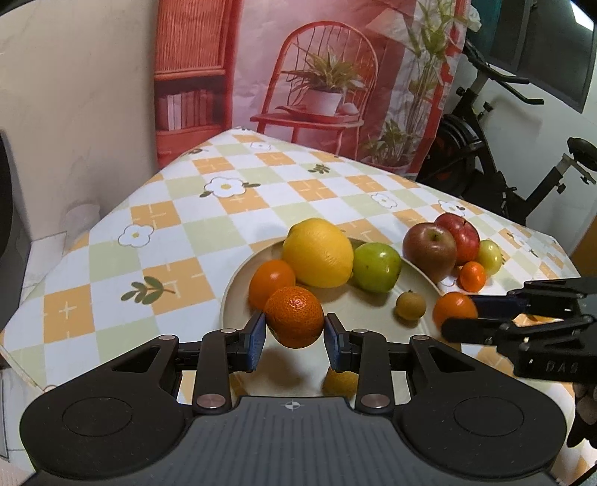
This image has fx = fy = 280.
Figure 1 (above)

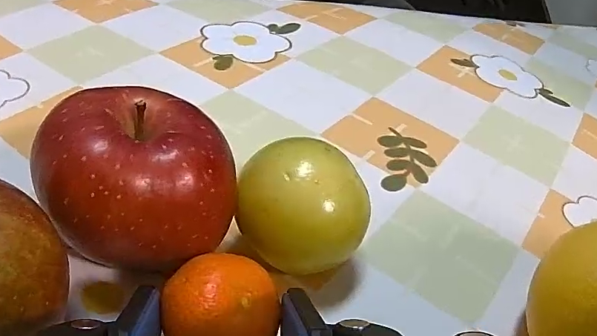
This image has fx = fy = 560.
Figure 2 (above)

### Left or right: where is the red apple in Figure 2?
Left

